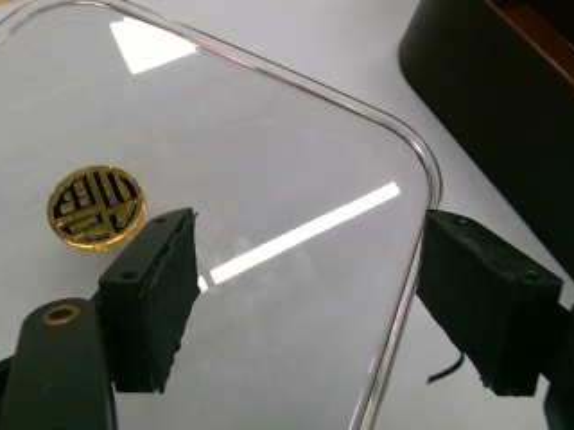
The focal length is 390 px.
(1) How far does the camera sit from the gold round emblem at (x=95, y=206)? A rough figure will do. Answer in a sentence.
Solution: From where the picture was taken, the gold round emblem at (x=95, y=206) is about 136 mm away.
(2) Where along the depth axis is the point at (x=280, y=169), counting from the camera? A rough figure will do. Answer in a sentence.
Solution: The depth of the point at (x=280, y=169) is 196 mm.
(3) Which is at less depth: the point at (x=388, y=228) or the point at (x=90, y=18)? Answer in a sentence.
Solution: Of the point at (x=388, y=228) and the point at (x=90, y=18), nearest the camera position is the point at (x=388, y=228).
(4) Depth estimate for the point at (x=411, y=60), please. A rough figure will do. Answer in a sentence.
Solution: Relative to the camera, the point at (x=411, y=60) sits at a depth of 227 mm.
(5) Can you tell how far the point at (x=269, y=310) is from the camera? A rough figure will do. Answer in a sentence.
Solution: Looking through the camera, the point at (x=269, y=310) is about 164 mm away.
(6) nearer the camera? the point at (x=269, y=366) or the point at (x=373, y=20)
Answer in a sentence.
Solution: Of the point at (x=269, y=366) and the point at (x=373, y=20), the lower depth value goes to the point at (x=269, y=366).
